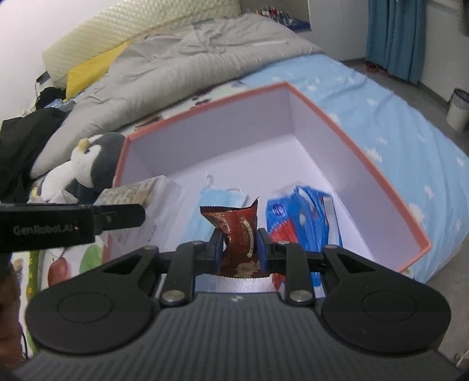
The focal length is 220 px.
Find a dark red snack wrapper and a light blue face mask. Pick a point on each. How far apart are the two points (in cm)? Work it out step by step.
Dark red snack wrapper: at (236, 222), depth ≈ 14.0 cm
Light blue face mask: at (199, 229), depth ≈ 32.0 cm
Offset in the image plane ≈ 7.4 cm
Depth offset = 32.0 − 14.0 = 18.0 cm
Distance = √(offset in the image plane² + depth offset²) = √(7.4² + 18.0²) = 19.5 cm
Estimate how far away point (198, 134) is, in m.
0.384
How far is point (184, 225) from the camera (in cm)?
34.2
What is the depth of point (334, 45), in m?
1.531
